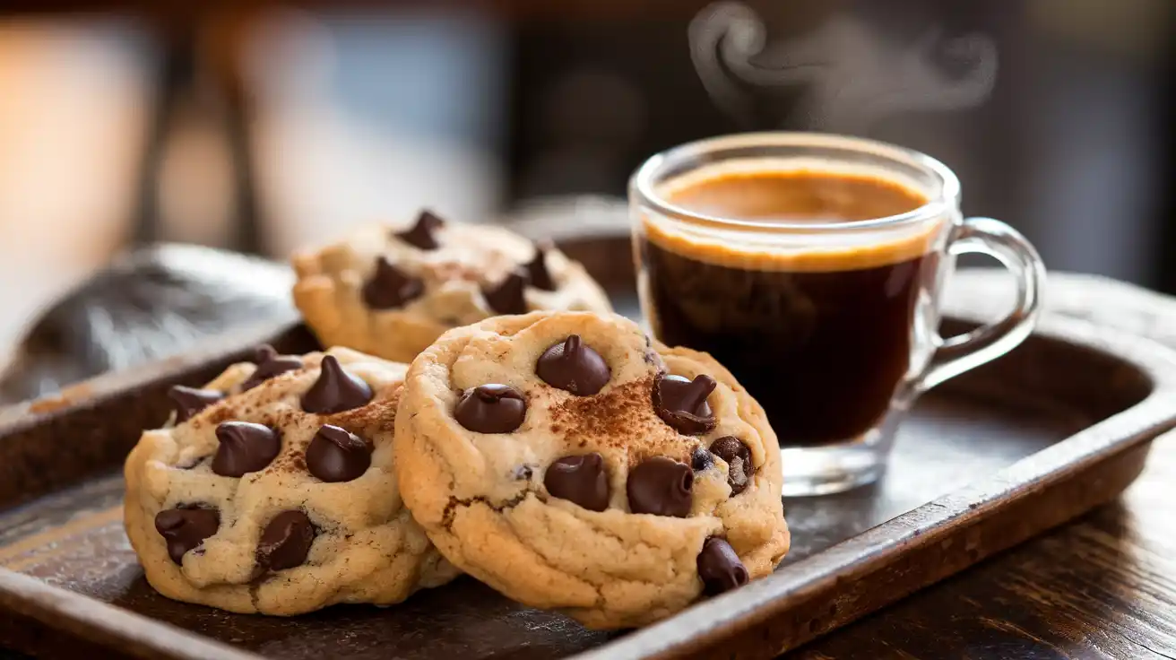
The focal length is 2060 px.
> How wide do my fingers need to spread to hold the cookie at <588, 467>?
Approximately 3 inches.
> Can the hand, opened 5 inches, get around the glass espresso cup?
Yes.
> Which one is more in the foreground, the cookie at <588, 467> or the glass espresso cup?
The cookie.
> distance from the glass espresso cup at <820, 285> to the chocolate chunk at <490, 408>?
Approximately 4 inches.
